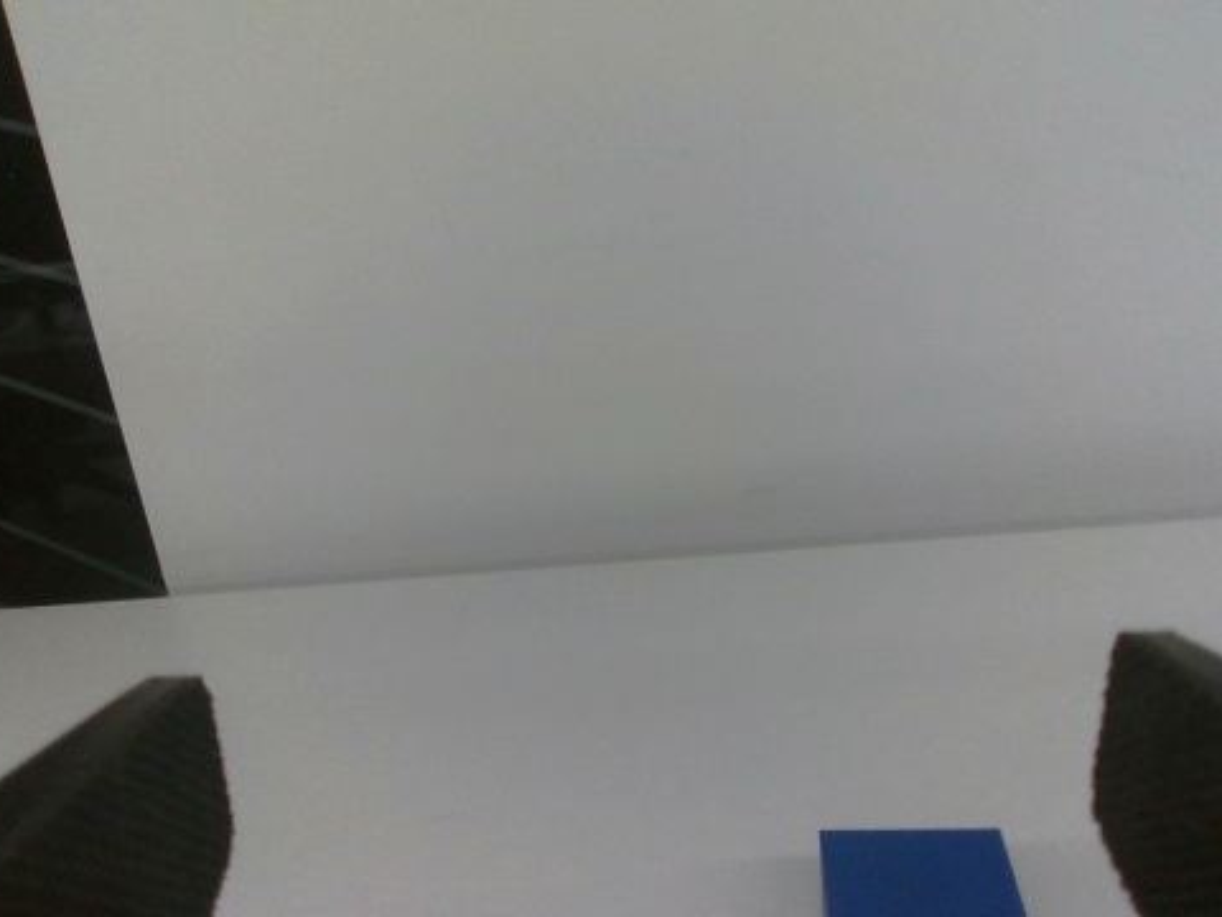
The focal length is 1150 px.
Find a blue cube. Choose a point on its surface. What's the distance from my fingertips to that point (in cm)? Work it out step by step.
Where the fingertips would meet: at (662, 741), depth ~ 11.9 cm
Blue cube: at (922, 872), depth ~ 32.0 cm
Forward = object depth - fingertip depth = 32.0 - 11.9 = 20.1 cm
Right of the fingertips ~ 7.8 cm
Down from the fingertips ~ 8.4 cm
Straight-line distance = sqrt(forward**2 + right**2 + down**2) = sqrt(20.1**2 + 7.8**2 + 8.4**2) = 23.1 cm
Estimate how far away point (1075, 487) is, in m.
0.65
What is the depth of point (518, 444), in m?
0.64
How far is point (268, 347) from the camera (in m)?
0.61
